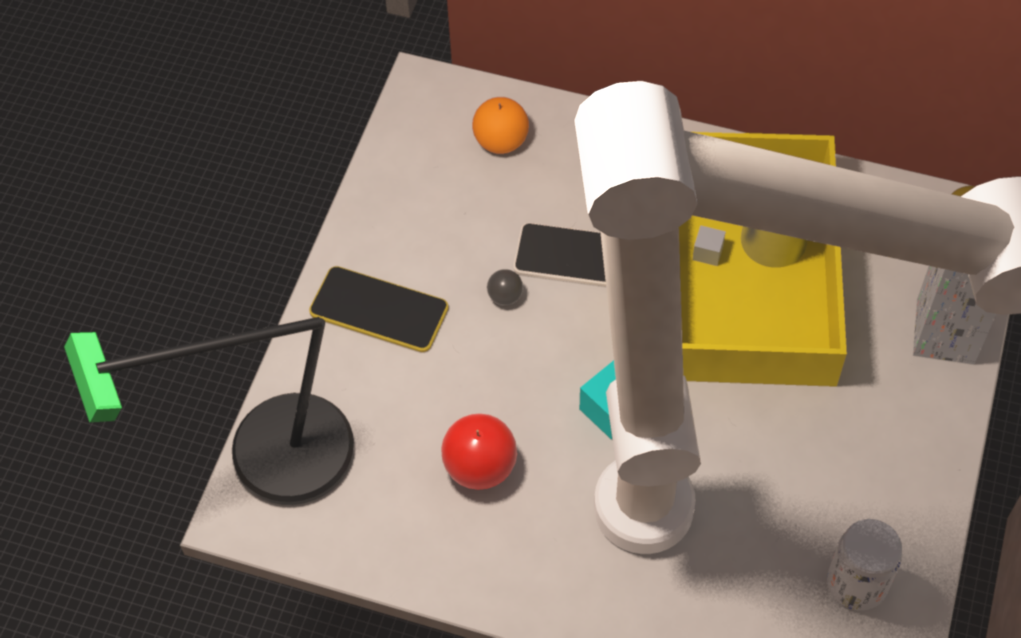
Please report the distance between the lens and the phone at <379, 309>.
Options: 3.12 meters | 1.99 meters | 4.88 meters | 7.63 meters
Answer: 1.99 meters
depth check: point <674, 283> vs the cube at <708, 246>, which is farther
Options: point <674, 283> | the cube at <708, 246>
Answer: the cube at <708, 246>
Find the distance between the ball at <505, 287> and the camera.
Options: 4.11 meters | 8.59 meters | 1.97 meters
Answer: 1.97 meters
